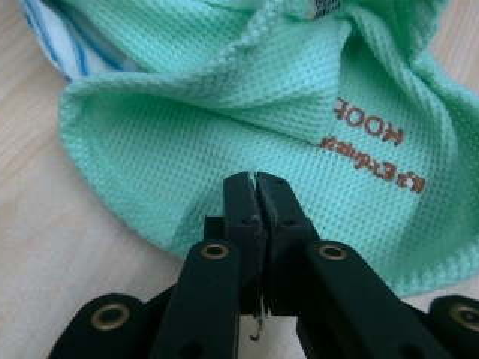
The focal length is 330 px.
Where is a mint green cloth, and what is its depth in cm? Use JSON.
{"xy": [318, 100], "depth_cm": 9.6}
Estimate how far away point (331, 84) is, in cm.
9.7
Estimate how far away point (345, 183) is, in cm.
10.0
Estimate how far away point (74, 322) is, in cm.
5.5
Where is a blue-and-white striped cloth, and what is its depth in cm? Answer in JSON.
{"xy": [80, 53], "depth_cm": 10.1}
